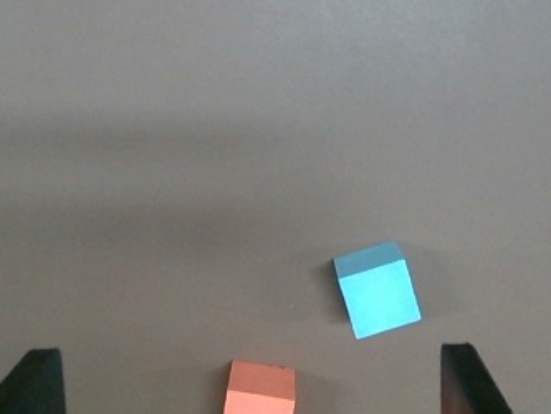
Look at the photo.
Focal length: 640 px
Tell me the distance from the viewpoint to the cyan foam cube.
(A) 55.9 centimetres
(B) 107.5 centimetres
A
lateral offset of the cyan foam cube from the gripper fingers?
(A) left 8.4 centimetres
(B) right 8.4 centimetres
B
